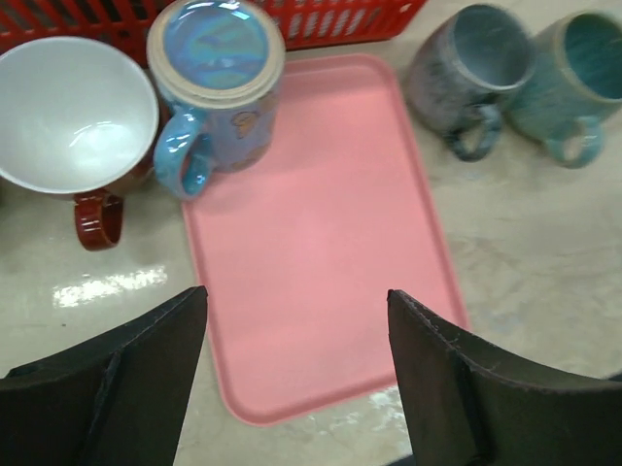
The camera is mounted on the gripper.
- the teal mug at column 573, row 91 fingertip range: 32.0 cm
- the handle at column 588, row 123 fingertip range: 32.9 cm
